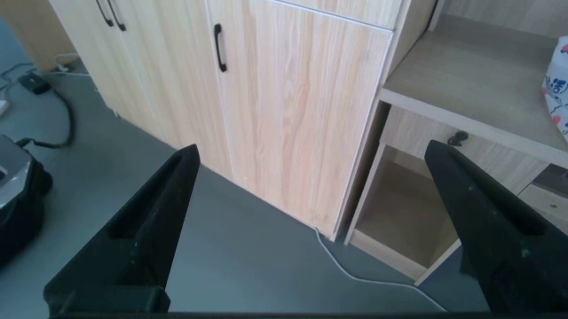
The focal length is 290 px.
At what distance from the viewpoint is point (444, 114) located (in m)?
0.53

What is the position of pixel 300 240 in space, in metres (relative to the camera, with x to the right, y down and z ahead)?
(0.062, 0.278, 1.086)

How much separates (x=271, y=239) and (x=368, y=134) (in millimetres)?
599

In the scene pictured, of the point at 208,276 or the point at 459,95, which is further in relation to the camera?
the point at 208,276

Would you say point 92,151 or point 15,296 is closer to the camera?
point 15,296

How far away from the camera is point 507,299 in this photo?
0.08m

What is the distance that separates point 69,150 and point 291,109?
3.937 ft

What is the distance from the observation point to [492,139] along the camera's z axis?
1.687ft

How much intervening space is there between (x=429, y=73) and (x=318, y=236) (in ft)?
2.27

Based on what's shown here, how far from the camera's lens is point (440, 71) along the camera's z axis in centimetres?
61.2

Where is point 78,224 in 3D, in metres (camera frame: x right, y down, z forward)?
(-0.794, 0.228, 1.127)

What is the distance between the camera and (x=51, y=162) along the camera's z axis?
4.317ft

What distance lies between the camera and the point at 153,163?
1.30m

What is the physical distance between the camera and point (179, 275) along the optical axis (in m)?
1.01

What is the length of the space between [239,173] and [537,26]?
3.109 ft

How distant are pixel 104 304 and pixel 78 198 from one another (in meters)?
1.39

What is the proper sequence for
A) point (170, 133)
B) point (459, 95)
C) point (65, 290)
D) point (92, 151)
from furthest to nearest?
point (92, 151), point (170, 133), point (459, 95), point (65, 290)

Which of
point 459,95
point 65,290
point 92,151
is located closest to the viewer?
point 65,290

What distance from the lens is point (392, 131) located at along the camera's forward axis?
0.63 metres

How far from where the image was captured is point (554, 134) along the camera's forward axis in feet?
1.62

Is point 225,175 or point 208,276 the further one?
point 225,175

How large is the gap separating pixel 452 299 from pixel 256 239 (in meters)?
0.69

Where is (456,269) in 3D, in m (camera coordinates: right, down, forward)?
(0.601, 0.363, 1.015)
